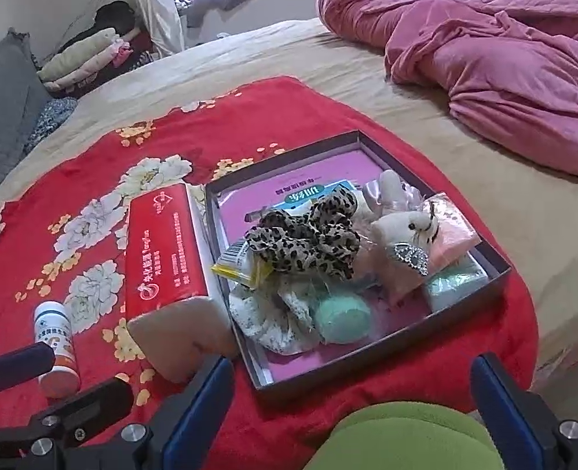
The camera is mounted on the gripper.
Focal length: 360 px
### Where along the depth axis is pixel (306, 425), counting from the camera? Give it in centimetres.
~23.5 centimeters

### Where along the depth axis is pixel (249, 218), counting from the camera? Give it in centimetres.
~42.9 centimeters

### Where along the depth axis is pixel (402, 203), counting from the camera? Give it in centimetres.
~26.6 centimeters

